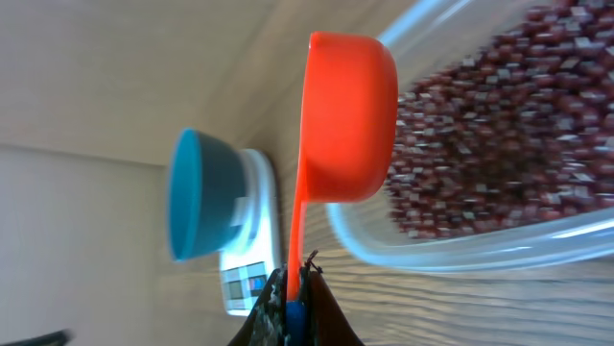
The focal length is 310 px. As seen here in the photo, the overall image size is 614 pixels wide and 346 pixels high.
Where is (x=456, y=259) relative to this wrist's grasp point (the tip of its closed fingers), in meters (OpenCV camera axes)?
(0.062, 0.001, 0.031)

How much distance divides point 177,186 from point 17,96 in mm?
490

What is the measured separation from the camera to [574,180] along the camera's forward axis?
122 millimetres

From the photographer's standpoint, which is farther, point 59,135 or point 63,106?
point 59,135

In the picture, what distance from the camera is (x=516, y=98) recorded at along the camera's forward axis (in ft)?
0.48

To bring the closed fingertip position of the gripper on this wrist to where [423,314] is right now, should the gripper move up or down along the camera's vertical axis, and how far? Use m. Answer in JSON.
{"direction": "down", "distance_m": 0.061}

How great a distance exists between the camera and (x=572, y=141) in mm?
125

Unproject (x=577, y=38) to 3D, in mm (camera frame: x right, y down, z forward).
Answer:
(109, -53, 124)

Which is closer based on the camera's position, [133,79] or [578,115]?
[578,115]

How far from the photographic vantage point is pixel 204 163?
334 mm

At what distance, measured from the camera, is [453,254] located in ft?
0.42

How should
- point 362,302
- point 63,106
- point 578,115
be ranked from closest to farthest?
1. point 578,115
2. point 362,302
3. point 63,106

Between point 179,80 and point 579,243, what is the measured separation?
2.207ft

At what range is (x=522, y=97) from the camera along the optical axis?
5.65 inches

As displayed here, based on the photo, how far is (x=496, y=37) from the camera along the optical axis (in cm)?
15.1

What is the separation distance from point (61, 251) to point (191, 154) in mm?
791

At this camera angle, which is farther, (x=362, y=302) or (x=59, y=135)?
(x=59, y=135)

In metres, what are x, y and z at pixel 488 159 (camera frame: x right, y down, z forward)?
(0.091, -0.006, 0.153)

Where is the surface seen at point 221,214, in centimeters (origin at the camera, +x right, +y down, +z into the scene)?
(-9.2, 4.8, 34.4)

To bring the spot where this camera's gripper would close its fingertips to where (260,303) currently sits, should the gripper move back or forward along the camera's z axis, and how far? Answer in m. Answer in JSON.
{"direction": "back", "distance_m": 0.024}

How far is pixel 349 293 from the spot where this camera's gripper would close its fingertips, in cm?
19.2

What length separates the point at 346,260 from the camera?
27.6cm

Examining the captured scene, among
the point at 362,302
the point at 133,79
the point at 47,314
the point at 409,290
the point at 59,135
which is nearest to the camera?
the point at 409,290

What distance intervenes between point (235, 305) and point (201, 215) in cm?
17.4

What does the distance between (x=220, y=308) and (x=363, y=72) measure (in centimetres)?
52.5

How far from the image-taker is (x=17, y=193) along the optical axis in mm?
902

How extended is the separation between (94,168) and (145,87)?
20.96 inches
